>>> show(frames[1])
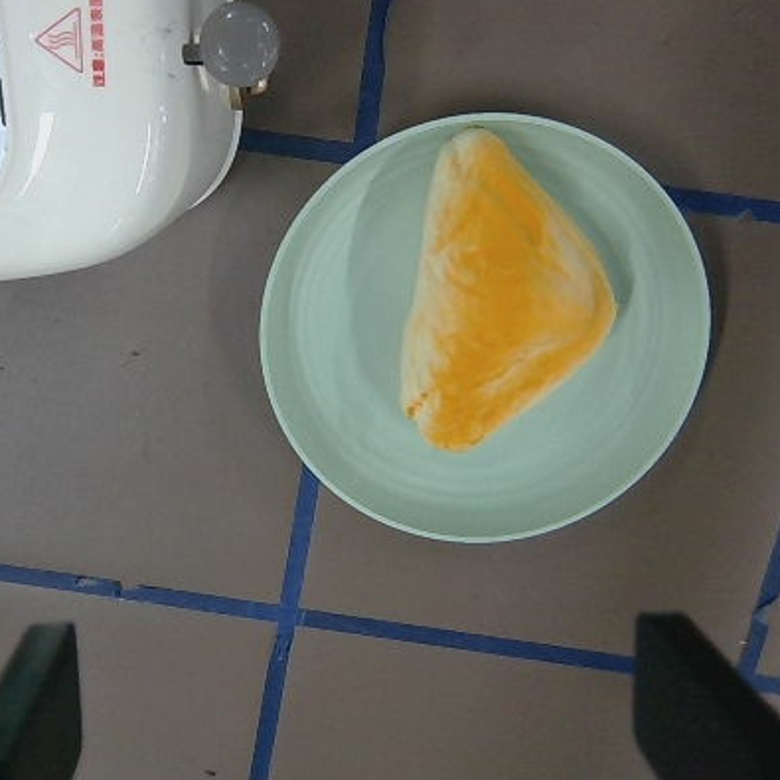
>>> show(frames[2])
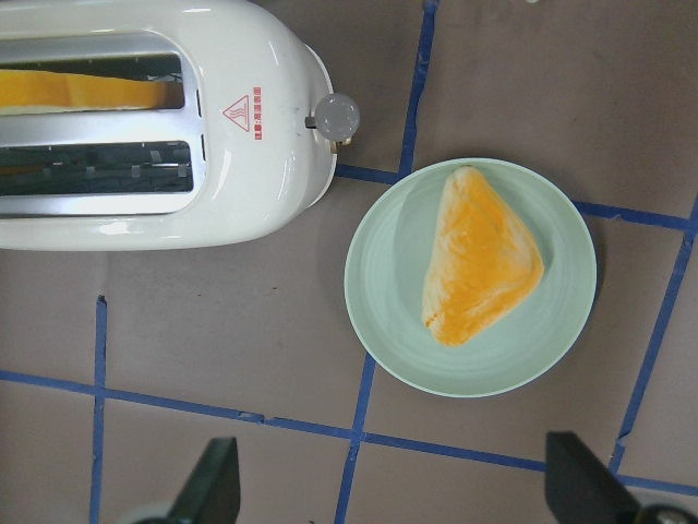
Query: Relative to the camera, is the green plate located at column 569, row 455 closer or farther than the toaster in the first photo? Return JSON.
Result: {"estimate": "farther"}
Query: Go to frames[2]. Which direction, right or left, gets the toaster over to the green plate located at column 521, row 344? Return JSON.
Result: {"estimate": "right"}
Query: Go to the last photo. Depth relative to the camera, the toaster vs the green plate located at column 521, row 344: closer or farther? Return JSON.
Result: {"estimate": "closer"}
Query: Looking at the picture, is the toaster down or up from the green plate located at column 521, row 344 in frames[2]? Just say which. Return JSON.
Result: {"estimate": "up"}
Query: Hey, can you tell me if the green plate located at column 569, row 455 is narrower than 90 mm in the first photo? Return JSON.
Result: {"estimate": false}
